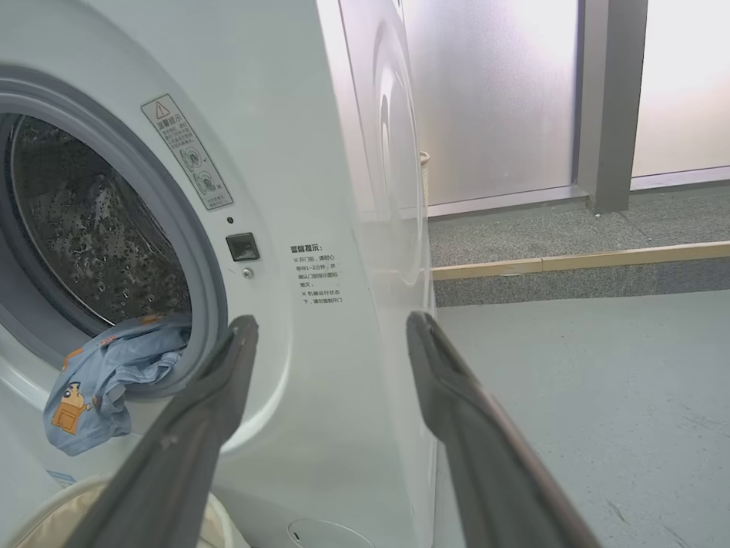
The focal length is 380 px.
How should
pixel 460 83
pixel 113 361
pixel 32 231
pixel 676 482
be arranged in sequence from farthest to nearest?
pixel 460 83 → pixel 676 482 → pixel 32 231 → pixel 113 361

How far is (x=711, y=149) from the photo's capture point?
1.13 m

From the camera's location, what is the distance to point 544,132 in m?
1.18

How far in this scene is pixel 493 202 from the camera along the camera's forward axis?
1.23m

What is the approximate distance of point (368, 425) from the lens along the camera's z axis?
33.9 cm

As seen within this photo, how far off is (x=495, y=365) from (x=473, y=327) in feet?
0.48

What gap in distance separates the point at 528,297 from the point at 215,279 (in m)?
0.89

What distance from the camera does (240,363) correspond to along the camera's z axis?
89mm

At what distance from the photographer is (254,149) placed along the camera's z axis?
0.770 ft

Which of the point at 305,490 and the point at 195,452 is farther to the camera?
the point at 305,490

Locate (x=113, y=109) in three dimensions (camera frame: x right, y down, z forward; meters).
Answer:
(-0.182, -0.120, 0.256)

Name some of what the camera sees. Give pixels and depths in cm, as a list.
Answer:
- raised step (625, 262): 93.0 cm

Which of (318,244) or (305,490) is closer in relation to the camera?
(318,244)

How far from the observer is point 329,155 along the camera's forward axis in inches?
8.98

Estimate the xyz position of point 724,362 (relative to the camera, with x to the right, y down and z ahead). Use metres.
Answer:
(0.667, 0.165, 0.737)

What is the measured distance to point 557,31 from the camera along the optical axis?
1057mm

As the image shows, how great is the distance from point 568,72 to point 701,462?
3.274 ft

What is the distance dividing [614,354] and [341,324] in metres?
0.75
